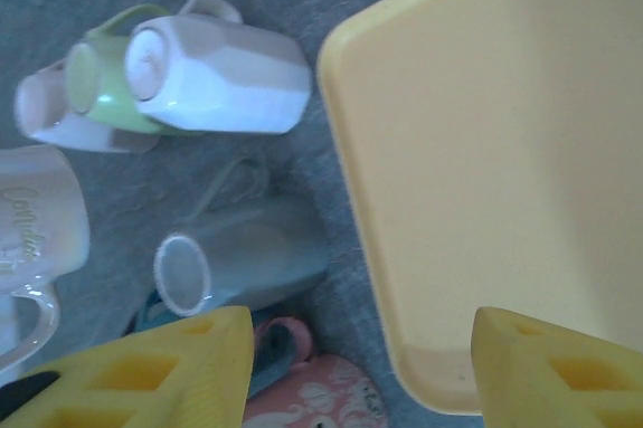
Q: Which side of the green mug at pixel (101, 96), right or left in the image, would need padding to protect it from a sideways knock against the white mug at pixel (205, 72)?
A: right
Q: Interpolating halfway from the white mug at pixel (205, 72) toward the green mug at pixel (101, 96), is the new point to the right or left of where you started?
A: left
